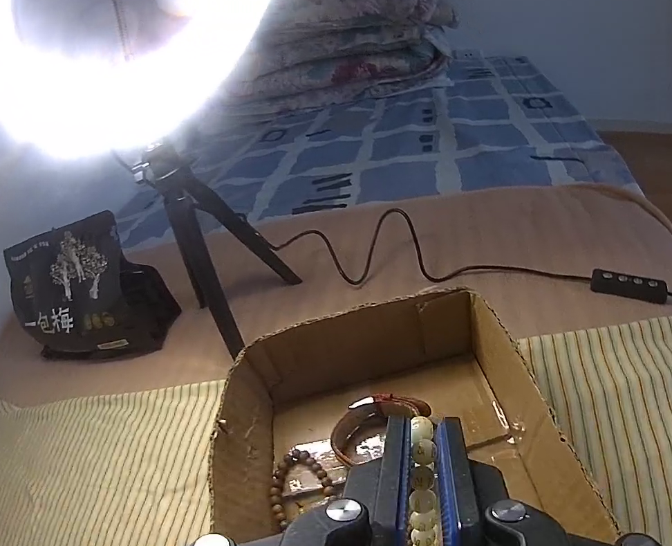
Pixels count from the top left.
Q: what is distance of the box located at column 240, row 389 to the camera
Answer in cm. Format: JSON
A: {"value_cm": 26.7}
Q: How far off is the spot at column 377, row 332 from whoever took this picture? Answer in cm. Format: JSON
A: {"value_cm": 28.2}
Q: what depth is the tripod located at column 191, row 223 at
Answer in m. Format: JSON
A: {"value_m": 0.336}
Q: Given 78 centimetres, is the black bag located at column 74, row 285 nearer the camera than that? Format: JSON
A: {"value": true}
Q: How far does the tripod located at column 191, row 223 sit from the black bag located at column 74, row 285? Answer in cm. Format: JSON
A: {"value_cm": 19.2}
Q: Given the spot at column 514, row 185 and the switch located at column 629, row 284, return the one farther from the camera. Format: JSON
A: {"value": "spot at column 514, row 185"}
